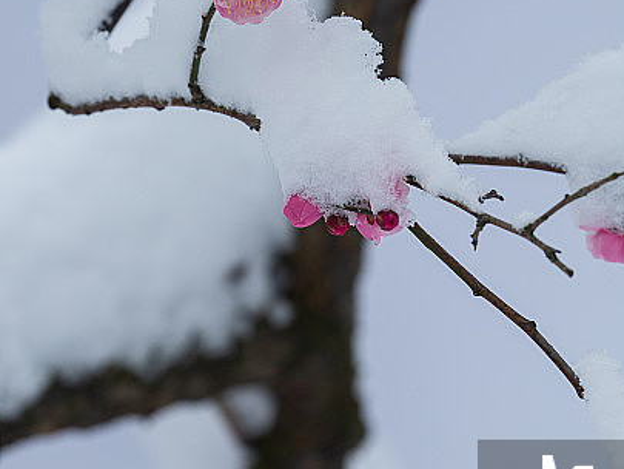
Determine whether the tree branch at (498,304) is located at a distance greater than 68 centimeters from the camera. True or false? False
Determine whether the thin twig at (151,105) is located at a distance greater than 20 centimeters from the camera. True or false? True
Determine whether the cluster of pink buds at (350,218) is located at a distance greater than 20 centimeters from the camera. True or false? True
